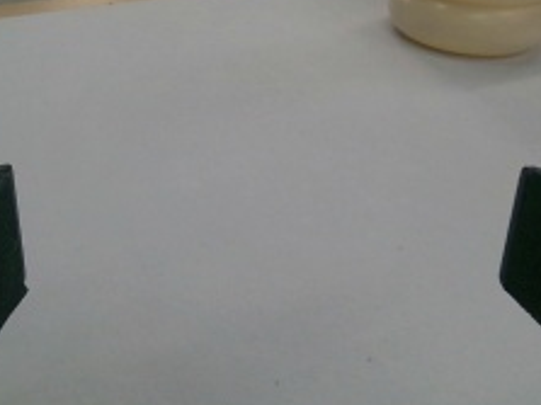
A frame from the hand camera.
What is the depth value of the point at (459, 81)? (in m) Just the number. 0.323
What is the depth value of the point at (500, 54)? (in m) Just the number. 0.343
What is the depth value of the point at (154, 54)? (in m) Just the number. 0.330
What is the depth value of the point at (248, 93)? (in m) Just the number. 0.296
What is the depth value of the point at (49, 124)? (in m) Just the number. 0.257
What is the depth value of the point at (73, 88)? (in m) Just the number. 0.289
